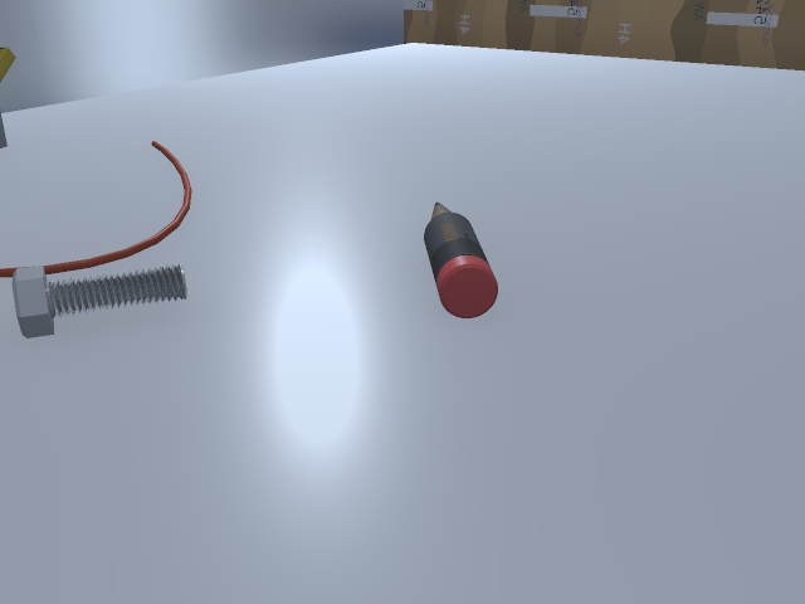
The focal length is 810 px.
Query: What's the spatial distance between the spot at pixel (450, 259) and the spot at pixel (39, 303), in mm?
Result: Roughly 124 millimeters
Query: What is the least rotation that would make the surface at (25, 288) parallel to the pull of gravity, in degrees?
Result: Roughly 30°
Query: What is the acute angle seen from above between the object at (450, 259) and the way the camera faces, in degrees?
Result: Roughly 4°
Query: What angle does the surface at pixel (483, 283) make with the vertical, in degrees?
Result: Roughly 0°
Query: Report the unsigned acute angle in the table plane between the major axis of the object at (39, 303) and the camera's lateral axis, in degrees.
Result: Roughly 22°
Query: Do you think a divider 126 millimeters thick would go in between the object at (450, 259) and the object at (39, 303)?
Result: No
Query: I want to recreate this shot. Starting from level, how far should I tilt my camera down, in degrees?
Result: Roughly 24°
